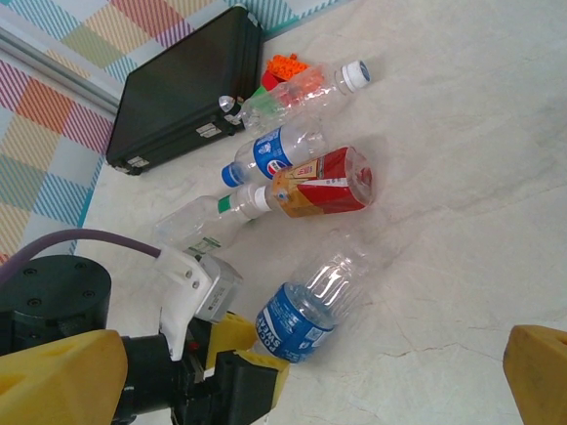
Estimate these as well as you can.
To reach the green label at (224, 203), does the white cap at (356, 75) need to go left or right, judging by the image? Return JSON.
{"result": "left"}
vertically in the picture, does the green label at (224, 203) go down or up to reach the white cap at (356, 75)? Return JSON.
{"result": "up"}
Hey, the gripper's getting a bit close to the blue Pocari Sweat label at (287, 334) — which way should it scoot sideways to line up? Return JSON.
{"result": "left"}
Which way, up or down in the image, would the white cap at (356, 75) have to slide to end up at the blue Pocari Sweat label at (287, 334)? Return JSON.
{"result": "down"}
